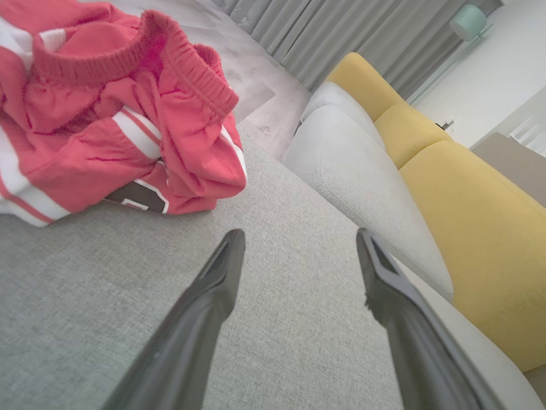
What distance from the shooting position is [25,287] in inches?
5.76

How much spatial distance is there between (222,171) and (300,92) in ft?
9.934

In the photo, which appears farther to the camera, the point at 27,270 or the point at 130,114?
the point at 130,114

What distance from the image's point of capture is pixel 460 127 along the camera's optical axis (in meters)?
1.931

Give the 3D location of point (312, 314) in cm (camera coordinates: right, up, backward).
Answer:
(3.5, -9.8, -24.3)

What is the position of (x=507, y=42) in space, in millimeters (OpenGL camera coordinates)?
(1976, 1385, -2144)

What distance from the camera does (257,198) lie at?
318 millimetres

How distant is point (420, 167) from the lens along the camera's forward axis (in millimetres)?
1462

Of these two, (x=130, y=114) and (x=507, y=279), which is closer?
(x=130, y=114)

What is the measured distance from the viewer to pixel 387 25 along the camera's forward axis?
305.3cm

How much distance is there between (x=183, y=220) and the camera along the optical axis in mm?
231

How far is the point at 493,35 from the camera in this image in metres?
2.468

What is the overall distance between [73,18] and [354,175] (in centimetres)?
66.2

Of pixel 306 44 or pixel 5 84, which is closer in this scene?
pixel 5 84

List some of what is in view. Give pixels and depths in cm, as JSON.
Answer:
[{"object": "garment", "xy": [84, 107], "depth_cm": 17.7}]

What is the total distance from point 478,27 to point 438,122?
44.67 inches

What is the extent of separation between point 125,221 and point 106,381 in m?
0.100

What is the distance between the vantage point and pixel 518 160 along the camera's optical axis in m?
1.304
